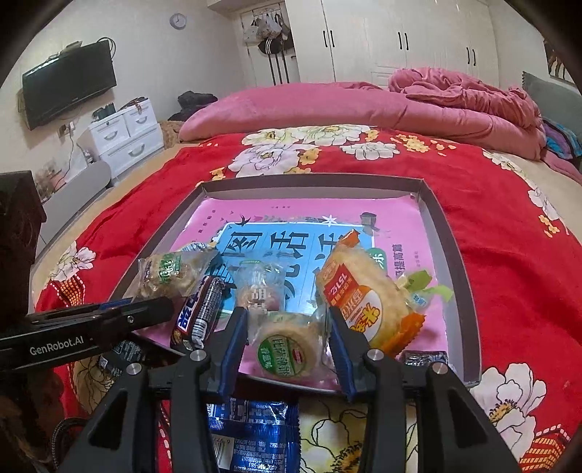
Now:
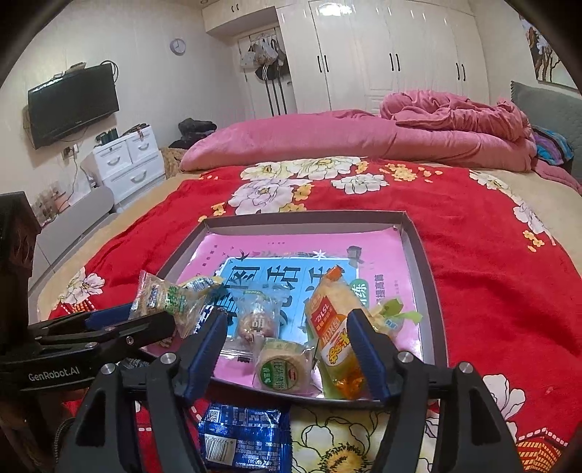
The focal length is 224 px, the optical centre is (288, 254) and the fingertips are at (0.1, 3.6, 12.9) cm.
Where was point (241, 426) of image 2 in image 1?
[240, 422]
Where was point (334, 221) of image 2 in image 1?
[345, 185]
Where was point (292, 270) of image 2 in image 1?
[299, 236]
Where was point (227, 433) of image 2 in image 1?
[223, 430]
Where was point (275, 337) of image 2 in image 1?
[280, 310]
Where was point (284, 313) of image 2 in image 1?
[290, 284]
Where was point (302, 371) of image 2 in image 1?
[309, 350]
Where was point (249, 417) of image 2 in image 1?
[249, 411]
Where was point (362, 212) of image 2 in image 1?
[377, 177]
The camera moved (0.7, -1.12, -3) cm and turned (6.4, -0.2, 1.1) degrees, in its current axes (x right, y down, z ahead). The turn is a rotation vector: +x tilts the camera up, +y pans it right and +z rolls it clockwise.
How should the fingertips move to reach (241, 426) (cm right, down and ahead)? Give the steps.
Same point in image 1: (240, 422)
Lens distortion: too large to triangulate
Depth by eye ≈ 11.8 cm
Right of the camera ≈ -3.3 cm
Down from the camera ≈ 11.8 cm
Offset = (right, down, depth) − fingertips = (-3.3, 11.8, 11.8) − (0.1, 3.6, 12.9) = (-3.4, 8.2, -1.1) cm
Would closing now pinch that exact spot? no
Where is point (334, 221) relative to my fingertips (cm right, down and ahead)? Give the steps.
Same point in image 1: (345, 185)
Lens distortion: too large to triangulate
Depth by eye ≈ 29.2 cm
Right of the camera = (x − centre x) × depth / focal length = (334 − 288) × 29.2 / 224 = 6.0 cm
Down from the camera = (y − centre y) × depth / focal length = (221 − 254) × 29.2 / 224 = -4.3 cm
Offset = (right, down, depth) − fingertips = (6.0, -4.3, 29.2) − (0.1, 3.6, 12.9) = (5.9, -7.9, 16.3) cm
Would closing now pinch that exact spot? no
